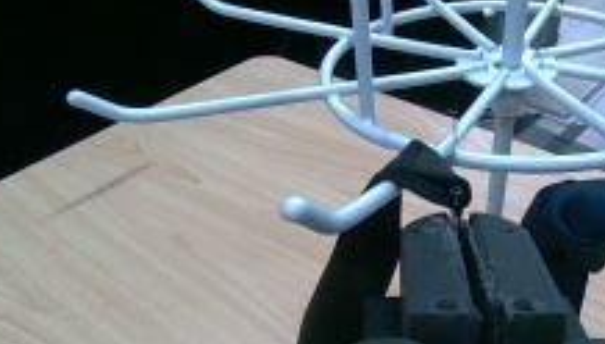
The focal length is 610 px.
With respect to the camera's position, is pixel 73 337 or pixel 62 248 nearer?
pixel 73 337

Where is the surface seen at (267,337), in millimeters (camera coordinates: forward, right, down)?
(349, -19, 96)

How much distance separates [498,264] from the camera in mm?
86

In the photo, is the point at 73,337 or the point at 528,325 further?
the point at 73,337

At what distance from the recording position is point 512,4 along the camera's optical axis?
0.150 metres

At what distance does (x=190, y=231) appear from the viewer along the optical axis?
0.436 m

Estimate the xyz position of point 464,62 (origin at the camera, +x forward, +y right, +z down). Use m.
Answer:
(0.161, 0.044, -0.029)

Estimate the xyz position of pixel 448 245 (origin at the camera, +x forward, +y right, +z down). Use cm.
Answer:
(9.5, 2.4, 1.2)

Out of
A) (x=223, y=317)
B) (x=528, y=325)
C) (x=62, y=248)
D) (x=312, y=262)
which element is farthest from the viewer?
(x=62, y=248)

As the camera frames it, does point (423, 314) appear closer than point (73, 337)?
Yes

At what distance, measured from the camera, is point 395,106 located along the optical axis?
1.819ft

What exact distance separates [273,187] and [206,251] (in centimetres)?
7.9

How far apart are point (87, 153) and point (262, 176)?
152mm

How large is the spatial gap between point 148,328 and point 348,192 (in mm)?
170

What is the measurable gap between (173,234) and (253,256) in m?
0.064

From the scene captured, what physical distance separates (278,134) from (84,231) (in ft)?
0.561

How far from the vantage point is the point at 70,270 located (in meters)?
0.418

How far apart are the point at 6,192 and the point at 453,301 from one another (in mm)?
484

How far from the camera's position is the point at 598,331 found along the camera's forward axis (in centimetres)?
32.0

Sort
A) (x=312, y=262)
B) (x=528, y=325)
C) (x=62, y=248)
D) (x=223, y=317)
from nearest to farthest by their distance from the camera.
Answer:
(x=528, y=325) → (x=223, y=317) → (x=312, y=262) → (x=62, y=248)

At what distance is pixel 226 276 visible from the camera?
0.396m

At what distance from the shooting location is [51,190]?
19.52 inches

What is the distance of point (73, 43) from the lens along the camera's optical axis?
3.228 feet
